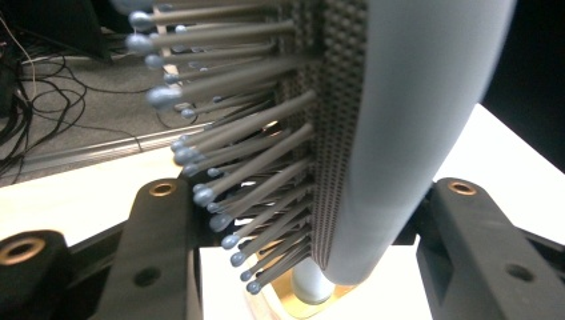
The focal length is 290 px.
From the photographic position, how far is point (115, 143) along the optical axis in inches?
47.15

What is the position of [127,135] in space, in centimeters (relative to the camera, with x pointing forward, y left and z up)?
(123.1, 66.5, 10.7)

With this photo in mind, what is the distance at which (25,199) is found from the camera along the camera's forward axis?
12.95 inches

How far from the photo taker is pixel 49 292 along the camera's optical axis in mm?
56

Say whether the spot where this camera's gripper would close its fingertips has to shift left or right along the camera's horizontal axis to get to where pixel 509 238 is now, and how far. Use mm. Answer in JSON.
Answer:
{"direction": "right", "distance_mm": 44}

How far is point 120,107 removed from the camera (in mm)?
1335

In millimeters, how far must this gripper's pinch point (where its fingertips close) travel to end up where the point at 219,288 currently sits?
222

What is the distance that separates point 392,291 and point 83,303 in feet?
0.975

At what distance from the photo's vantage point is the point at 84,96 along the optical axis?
135.2cm

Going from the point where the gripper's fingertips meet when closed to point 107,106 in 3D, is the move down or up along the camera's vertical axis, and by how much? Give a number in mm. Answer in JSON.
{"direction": "up", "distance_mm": 246}

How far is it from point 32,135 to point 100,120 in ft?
0.823

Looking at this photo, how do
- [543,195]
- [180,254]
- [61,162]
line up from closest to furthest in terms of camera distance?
1. [180,254]
2. [543,195]
3. [61,162]

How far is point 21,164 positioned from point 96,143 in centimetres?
25.6

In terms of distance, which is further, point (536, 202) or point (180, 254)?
point (536, 202)

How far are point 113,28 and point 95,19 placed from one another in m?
0.424

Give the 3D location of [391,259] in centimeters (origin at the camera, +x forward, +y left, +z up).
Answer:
(31.6, -11.9, -10.9)

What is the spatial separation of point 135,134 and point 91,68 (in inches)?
22.20

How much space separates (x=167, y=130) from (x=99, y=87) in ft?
1.524

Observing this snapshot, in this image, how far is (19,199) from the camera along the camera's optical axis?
328mm

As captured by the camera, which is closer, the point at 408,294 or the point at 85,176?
the point at 408,294

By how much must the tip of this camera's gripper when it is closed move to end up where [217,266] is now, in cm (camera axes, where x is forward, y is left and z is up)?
(18.2, 7.0, -11.1)

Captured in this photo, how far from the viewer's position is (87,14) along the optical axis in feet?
3.861

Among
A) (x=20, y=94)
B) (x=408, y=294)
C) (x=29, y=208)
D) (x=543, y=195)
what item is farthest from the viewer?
(x=20, y=94)

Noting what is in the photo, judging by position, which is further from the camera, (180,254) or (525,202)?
(525,202)

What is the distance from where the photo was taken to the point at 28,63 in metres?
1.455

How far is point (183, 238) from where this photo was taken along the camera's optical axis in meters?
0.063

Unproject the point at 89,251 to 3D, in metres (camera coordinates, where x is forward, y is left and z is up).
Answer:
(0.069, 0.046, -0.022)
